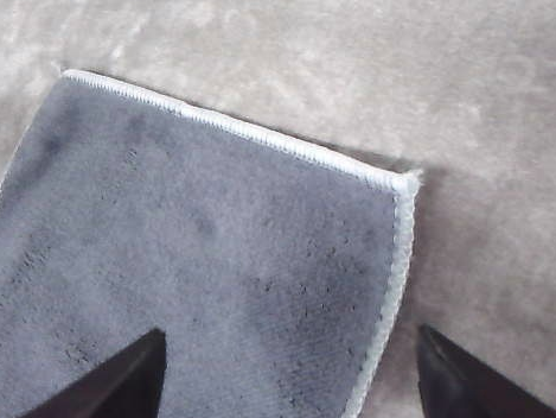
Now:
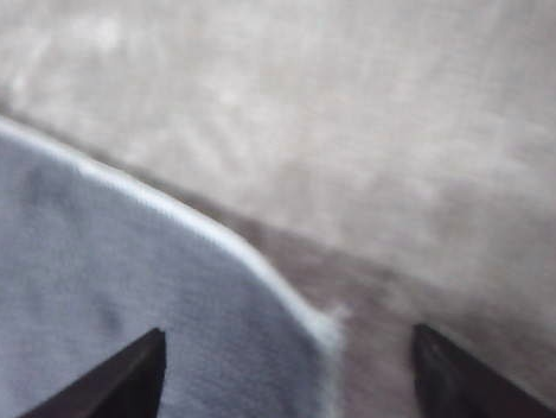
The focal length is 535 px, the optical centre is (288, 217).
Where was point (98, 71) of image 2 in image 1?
[195, 41]
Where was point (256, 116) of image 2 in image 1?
[334, 68]
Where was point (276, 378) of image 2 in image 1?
[351, 251]
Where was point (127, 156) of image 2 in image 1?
[221, 103]
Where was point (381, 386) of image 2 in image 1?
[435, 247]
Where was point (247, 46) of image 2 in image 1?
[326, 18]
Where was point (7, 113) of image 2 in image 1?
[109, 75]
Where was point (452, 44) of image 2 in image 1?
[490, 11]
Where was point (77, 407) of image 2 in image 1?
on the gripper
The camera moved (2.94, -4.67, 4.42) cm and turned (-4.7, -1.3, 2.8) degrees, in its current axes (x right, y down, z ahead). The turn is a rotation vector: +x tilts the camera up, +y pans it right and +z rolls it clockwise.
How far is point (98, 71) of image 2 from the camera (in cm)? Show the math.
Same point in image 1: (195, 41)
Lens distortion: small
Corrected for the turn = (195, 41) rotated by (4.7, 1.3, -2.8) degrees = (195, -4)
Shift in x = 195 - 98 = 97 px
Pixels from centre = 195 - 288 = -93 px
Depth = (focal length * move right - pixels from centre * move ahead) / shift = (535 * 2.94 - (-93) * 4.42) / 97 = (1572.9 - (-411.06)) / 97 = 1983.96 / 97 = 20.5 cm
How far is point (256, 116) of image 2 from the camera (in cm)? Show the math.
Same point in image 1: (334, 68)
Lens distortion: small
Corrected for the turn = (334, 68) rotated by (4.7, 1.3, -2.8) degrees = (339, 17)
Shift in y = 17 - 116 = -99 px
Pixels from centre = 17 - 217 = -200 px
Depth = (focal length * move down - pixels from centre * move ahead) / shift = (535 * (-4.67) - (-200) * 4.42) / (-99) = (-2498.45 - (-884)) / (-99) = -1614.45 / (-99) = 16.3 cm
